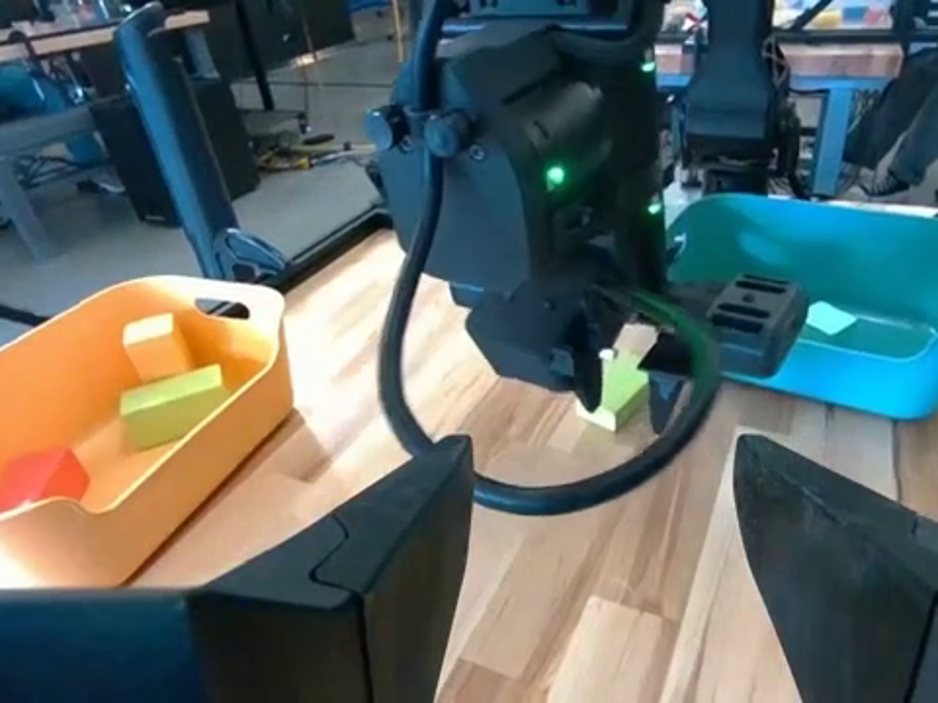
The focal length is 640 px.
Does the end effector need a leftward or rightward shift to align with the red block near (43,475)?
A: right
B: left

B

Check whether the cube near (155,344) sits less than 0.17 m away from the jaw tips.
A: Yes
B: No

B

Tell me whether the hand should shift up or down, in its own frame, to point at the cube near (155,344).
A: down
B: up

A

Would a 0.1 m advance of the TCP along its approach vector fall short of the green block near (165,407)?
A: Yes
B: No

A

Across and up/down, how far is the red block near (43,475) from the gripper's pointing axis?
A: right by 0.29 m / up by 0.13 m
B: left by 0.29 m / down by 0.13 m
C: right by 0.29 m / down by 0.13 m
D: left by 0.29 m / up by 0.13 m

B

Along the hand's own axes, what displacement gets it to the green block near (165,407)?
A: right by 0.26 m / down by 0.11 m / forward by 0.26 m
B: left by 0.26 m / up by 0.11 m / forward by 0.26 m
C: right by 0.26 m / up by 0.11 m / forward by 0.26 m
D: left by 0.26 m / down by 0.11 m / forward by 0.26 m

D

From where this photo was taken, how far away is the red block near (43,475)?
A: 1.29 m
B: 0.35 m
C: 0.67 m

B

